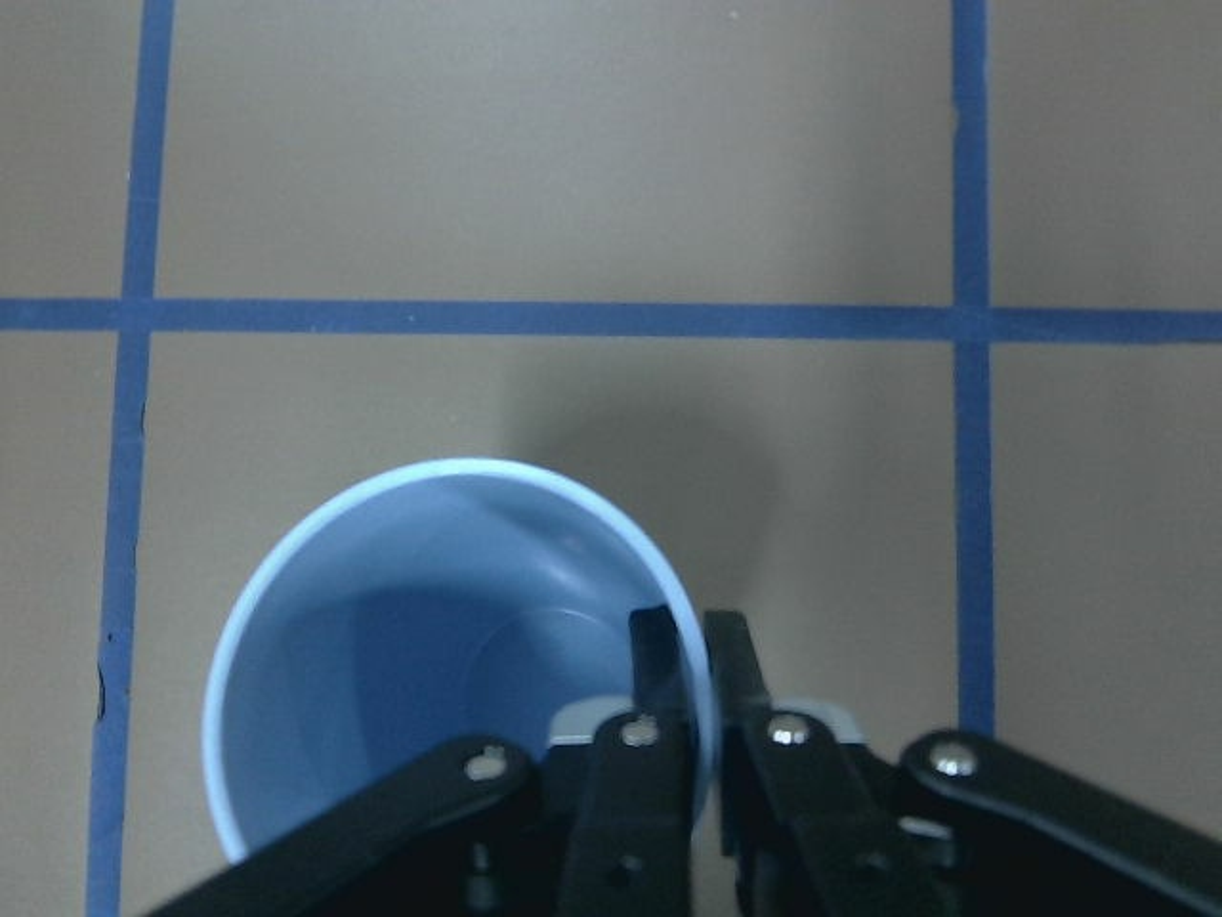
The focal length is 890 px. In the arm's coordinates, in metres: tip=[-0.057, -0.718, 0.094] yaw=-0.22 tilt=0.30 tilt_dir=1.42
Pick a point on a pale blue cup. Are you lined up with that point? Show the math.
Pale blue cup: pixel (384, 650)
Where the gripper would land: (690, 672)
Gap right in the picture ~ -0.064 m
Gap up in the picture ~ 0.001 m
Picture right, in the arm's axes = (cos(yaw), sin(yaw)) = (cos(-0.22), sin(-0.22)) = (0.976, -0.218)
Picture up, in the arm's axes = (-sin(yaw), cos(yaw)) = (0.218, 0.976)
Move = gap right * picture right + gap up * picture up = -0.064 * (0.976, -0.218) + 0.001 * (0.218, 0.976) = (-0.062, 0.015) m
Target = tip + move = (-0.057, -0.718) + (-0.062, 0.015) = (-0.119, -0.703) m
Length of the move = sqrt((-0.062)**2 + 0.015**2) = 0.064 m
Lined up (within 0.02 m)? 0.064 >= 0.02, so no
